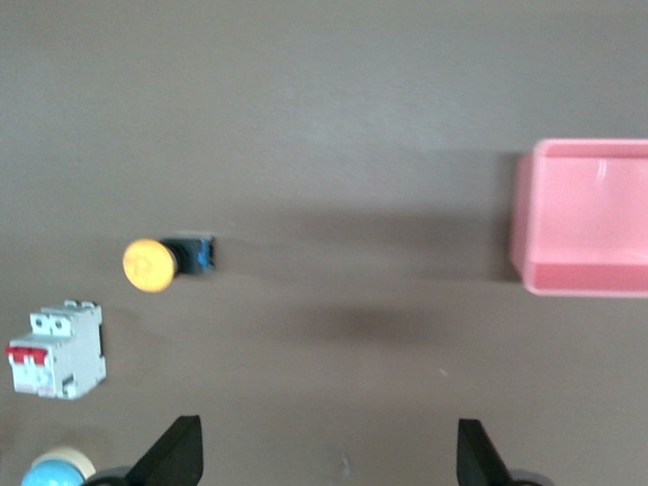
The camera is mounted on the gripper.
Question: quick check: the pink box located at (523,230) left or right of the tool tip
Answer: Hmm, right.

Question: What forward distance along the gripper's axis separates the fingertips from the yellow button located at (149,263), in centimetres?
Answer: The yellow button located at (149,263) is 16.3 cm ahead.

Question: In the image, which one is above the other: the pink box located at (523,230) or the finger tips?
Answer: The pink box located at (523,230) appears above the finger tips in the image.

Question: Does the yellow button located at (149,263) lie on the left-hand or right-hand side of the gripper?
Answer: Looks like left.

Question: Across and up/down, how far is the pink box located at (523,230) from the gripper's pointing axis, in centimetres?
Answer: Aligning the claw with the pink box located at (523,230) in the gripper's frame takes 13.7 cm to the right and 7.1 cm up.

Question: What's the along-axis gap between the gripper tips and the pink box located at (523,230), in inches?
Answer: Still 7.1 in.

